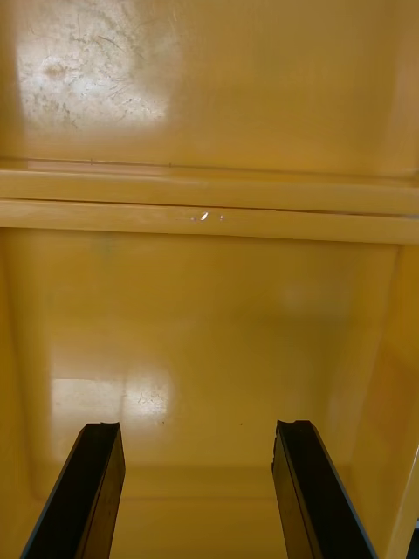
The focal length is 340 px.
Which sits in front relative to the camera, the point at (271, 555) or the point at (183, 163)? point at (183, 163)
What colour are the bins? The bins are a deep yellow.
Is distance camera to the point at (24, 330) smaller than 4 in? nope
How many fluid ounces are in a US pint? 16 fluid ounces
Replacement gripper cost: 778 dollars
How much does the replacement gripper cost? The replacement gripper costs 778 dollars.
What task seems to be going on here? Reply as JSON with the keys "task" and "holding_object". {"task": "reaching into or hovering over a bin, perhaps to pick or place something", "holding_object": false}
Roughly how far is the yellow bin at (210, 332) from the point at (403, 293) in the actual scene? (in inches) 6.0
Quick one: depth of the yellow bin at (210, 332)? (in inches) 11.0
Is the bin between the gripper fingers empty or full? It looks empty.
